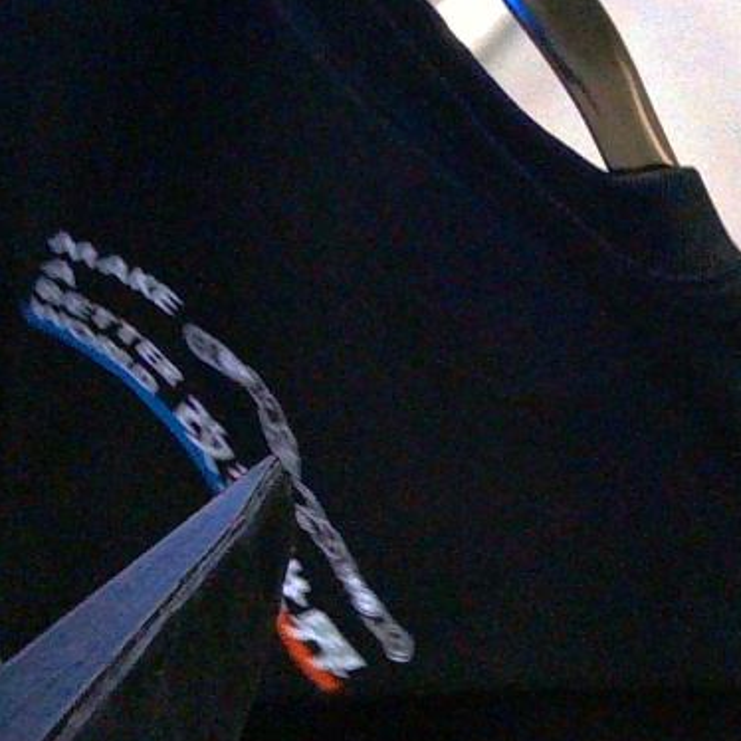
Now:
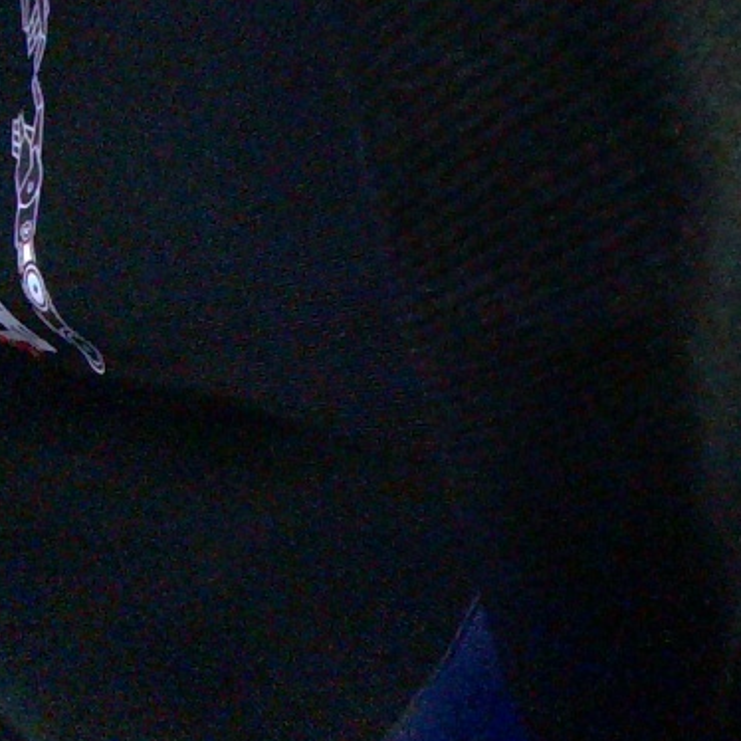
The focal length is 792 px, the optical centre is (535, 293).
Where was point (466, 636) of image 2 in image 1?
on the gripper
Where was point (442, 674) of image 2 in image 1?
on the gripper
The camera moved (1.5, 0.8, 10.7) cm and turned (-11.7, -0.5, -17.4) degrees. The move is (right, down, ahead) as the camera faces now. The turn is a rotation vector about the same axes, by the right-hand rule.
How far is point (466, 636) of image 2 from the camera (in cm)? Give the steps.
In image 1: it moves with the camera, so can't triangulate
Depth by eye ≈ 7.4 cm
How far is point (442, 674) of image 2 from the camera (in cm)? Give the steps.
In image 1: it moves with the camera, so can't triangulate
Depth by eye ≈ 7.0 cm
